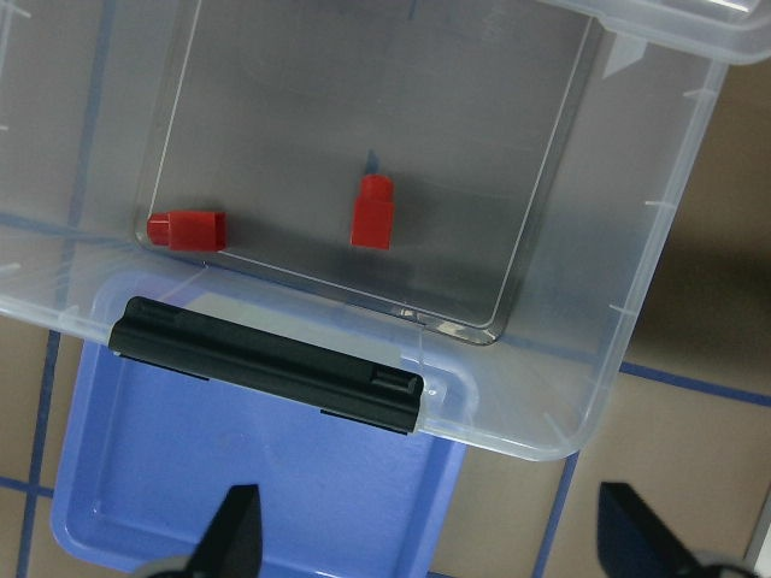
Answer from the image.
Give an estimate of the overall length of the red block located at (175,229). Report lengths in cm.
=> around 6.1 cm
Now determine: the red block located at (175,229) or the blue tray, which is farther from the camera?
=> the blue tray
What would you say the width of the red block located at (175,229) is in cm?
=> around 3.1 cm
